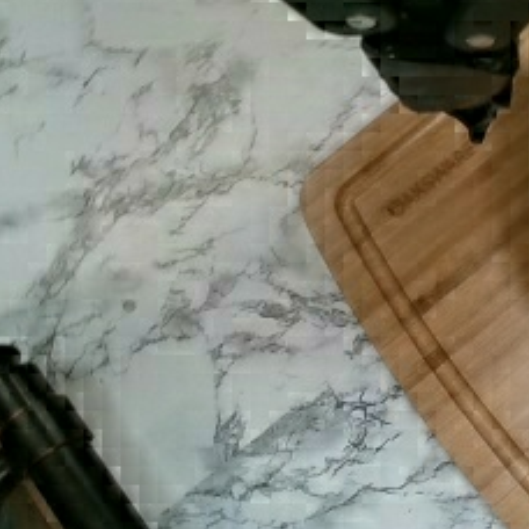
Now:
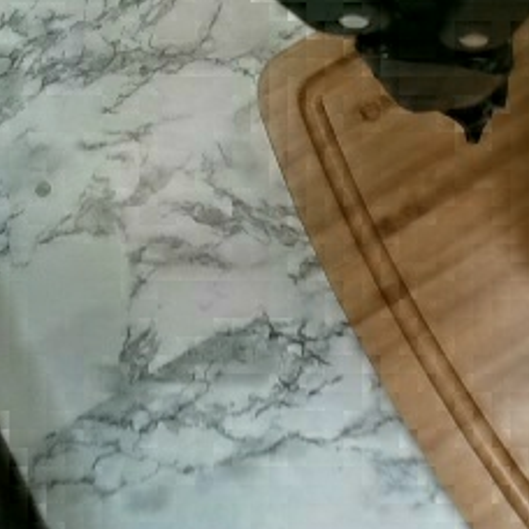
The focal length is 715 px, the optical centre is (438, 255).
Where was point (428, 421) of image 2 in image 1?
[478, 463]
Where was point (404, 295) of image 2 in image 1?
[445, 360]
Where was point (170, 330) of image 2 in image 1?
[253, 411]
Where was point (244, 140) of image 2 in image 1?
[292, 242]
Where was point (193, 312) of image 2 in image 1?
[270, 393]
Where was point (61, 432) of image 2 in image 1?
[174, 508]
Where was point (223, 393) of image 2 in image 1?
[304, 458]
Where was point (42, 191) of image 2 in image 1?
[129, 307]
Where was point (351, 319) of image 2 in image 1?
[403, 385]
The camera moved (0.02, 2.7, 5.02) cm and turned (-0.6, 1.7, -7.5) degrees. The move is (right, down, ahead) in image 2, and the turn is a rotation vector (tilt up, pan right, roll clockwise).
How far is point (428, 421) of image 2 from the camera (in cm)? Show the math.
In image 1: (478, 463)
Lens distortion: small
With the camera's turn undone = (478, 463) rotated by (0.6, -1.7, 7.5) degrees = (430, 457)
Shift in y = 457 - 421 = 36 px
Pixels from centre = 457 - 255 = 202 px
Depth = (focal length * move down - pixels from centre * move ahead) / shift = (715 * 2.7 - 202 * 5.02) / 36 = (1930.5 - 1014.04) / 36 = 916.46 / 36 = 25.5 cm
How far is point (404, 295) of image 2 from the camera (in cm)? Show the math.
In image 1: (445, 360)
Lens distortion: small
With the camera's turn undone = (445, 360) rotated by (0.6, -1.7, 7.5) degrees = (411, 351)
Shift in y = 351 - 295 = 56 px
Pixels from centre = 351 - 255 = 96 px
Depth = (focal length * move down - pixels from centre * move ahead) / shift = (715 * 2.7 - 96 * 5.02) / 56 = (1930.5 - 481.92) / 56 = 1448.58 / 56 = 25.9 cm
